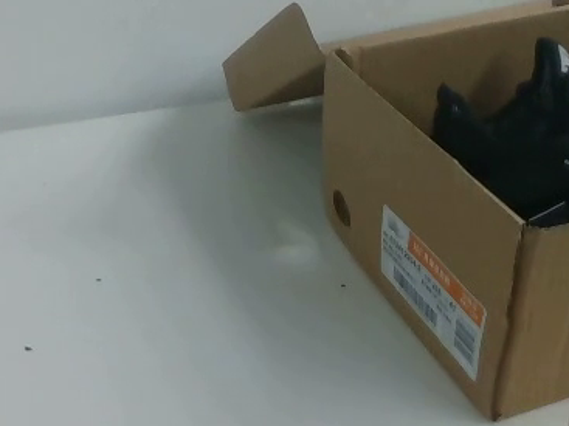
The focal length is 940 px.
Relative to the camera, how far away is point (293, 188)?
68.1 centimetres

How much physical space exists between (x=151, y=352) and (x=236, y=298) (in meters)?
0.07

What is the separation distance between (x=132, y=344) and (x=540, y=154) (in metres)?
0.27

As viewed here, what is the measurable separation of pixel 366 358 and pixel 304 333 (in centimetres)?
4.1

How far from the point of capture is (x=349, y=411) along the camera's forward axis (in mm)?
493

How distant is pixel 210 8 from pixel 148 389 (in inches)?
14.23

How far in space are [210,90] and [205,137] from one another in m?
0.07

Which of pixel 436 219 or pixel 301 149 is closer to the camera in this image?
pixel 436 219

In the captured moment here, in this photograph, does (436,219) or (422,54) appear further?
(422,54)

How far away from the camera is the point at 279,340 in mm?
542

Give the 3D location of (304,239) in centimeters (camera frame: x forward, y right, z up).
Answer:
(62.7, 1.3, -1.8)

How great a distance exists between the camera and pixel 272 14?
0.78 m

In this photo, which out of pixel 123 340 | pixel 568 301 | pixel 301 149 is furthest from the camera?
pixel 301 149

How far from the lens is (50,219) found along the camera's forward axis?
25.73 inches

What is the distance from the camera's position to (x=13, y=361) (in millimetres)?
533

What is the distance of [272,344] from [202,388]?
0.168 ft

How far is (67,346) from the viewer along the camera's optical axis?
0.54m

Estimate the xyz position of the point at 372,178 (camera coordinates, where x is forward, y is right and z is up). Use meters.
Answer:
(0.554, 0.052, 0.020)

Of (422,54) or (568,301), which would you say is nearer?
(568,301)

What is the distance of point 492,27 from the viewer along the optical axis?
24.24 inches

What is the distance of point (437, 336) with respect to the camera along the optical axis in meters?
0.52

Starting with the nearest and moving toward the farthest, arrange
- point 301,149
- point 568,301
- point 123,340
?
point 568,301
point 123,340
point 301,149

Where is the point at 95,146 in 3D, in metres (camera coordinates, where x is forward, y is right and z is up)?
(0.738, -0.148, 0.052)
